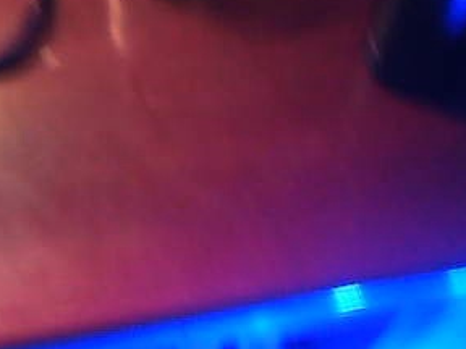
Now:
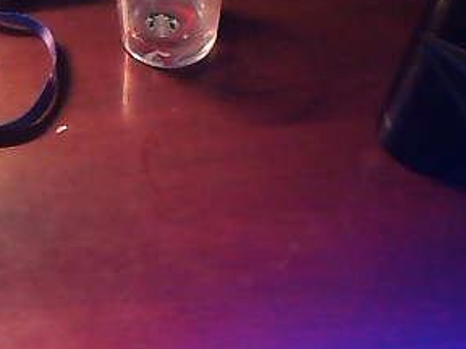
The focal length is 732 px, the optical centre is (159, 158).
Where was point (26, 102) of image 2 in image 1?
[9, 32]
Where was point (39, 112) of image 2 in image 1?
[24, 42]
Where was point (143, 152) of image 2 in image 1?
[134, 77]
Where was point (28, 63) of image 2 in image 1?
out of view
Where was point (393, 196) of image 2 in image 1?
[395, 103]
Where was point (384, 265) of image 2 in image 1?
[387, 174]
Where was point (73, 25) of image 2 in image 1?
out of view
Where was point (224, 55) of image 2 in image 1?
out of view
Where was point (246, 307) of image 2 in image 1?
[249, 226]
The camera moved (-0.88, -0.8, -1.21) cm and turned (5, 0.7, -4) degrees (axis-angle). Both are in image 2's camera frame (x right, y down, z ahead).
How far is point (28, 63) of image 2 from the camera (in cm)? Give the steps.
Same point in image 1: out of view, so can't triangulate
Estimated depth ≈ 54.4 cm
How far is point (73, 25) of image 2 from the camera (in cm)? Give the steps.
Same point in image 1: out of view, so can't triangulate
Estimated depth ≈ 56.4 cm
